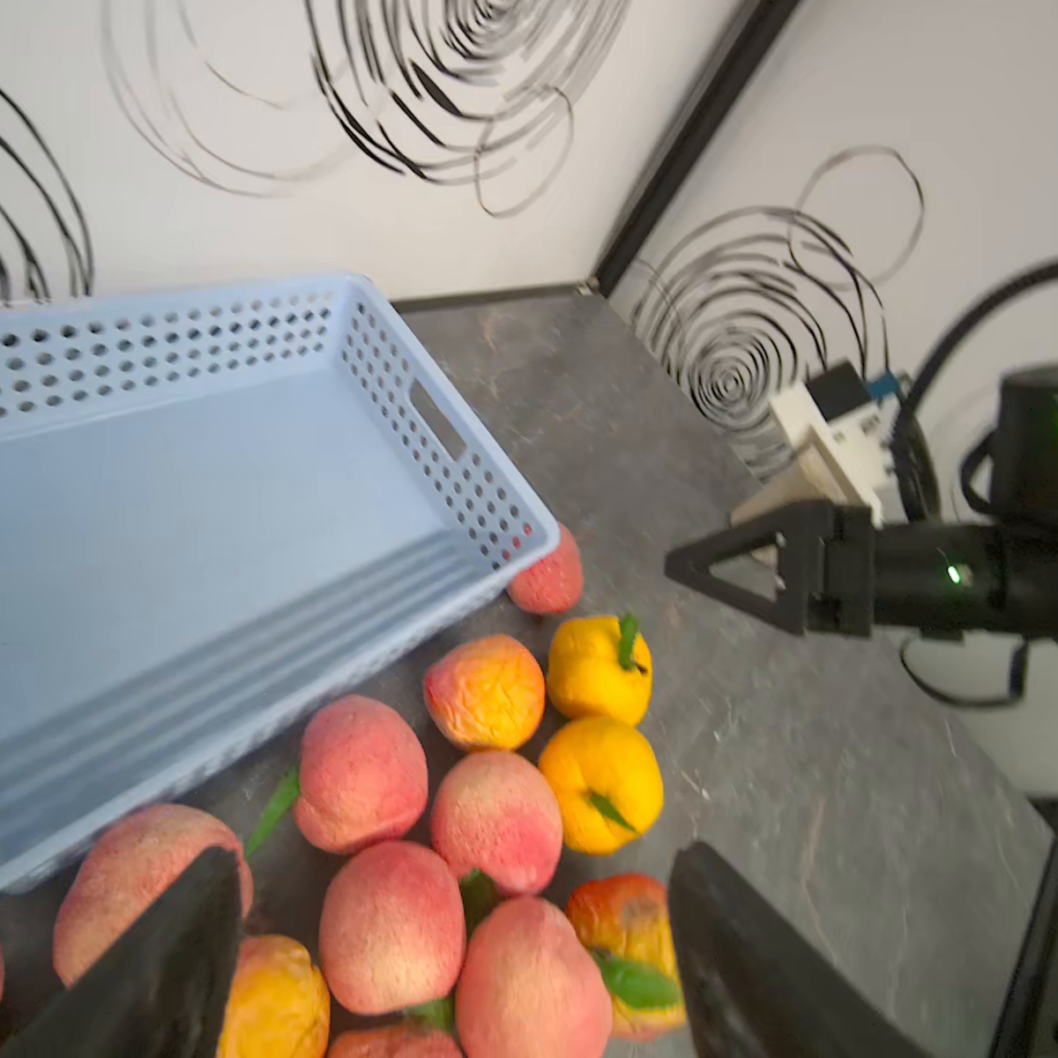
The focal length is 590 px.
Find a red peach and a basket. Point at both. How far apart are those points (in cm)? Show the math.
Red peach: at (391, 927), depth ≈ 24.9 cm
Basket: at (126, 519), depth ≈ 36.4 cm
Offset across the image ≈ 23.9 cm
Depth offset = 36.4 - 24.9 = 11.5 cm
Straight-line distance = √(offset across the image² + depth offset²) = √(23.9² + 11.5²) = 26.5 cm
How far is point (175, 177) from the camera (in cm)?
42.4
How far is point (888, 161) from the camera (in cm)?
56.5
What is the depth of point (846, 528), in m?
0.308
